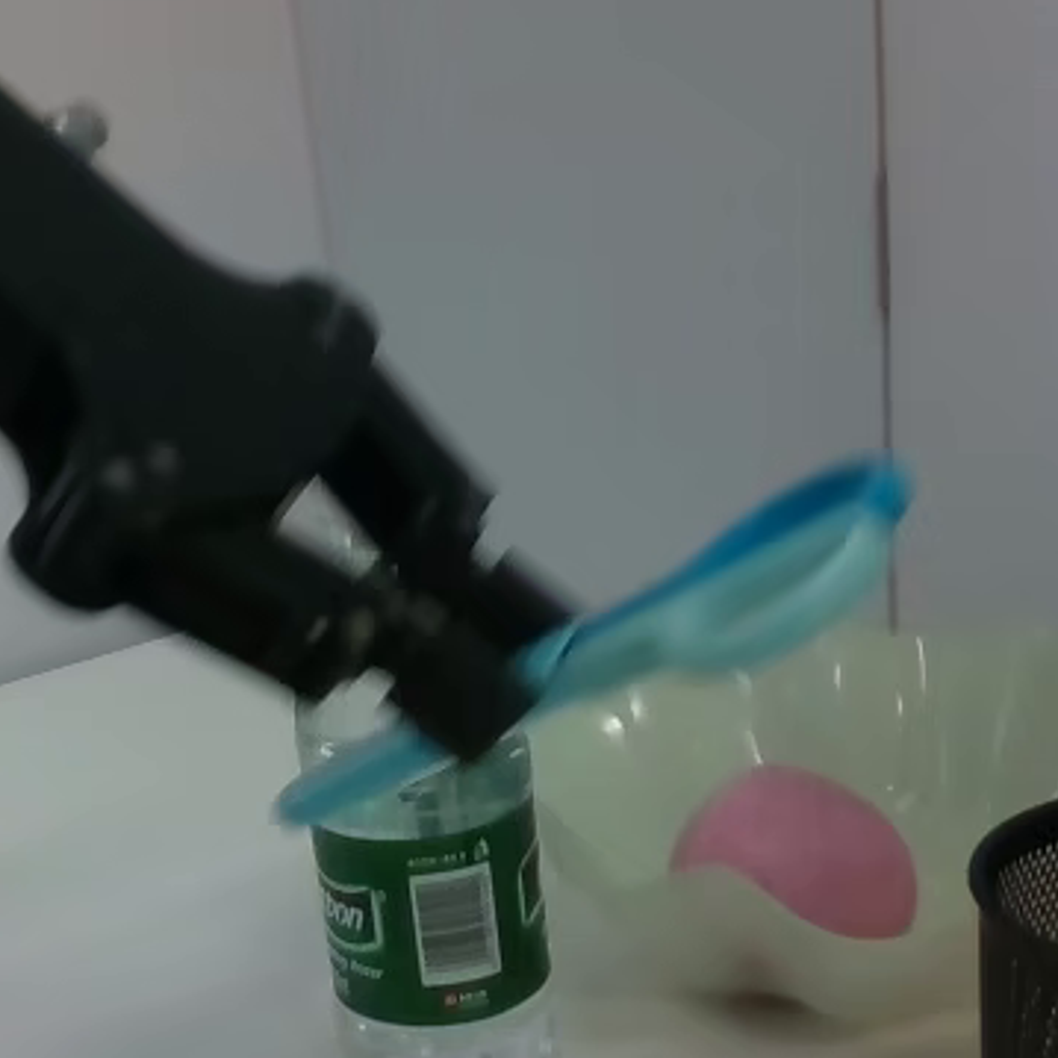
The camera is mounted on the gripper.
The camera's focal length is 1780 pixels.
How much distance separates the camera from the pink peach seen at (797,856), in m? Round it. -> 0.48
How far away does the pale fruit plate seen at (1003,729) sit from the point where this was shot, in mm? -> 575
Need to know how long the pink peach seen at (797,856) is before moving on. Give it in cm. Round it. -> 6
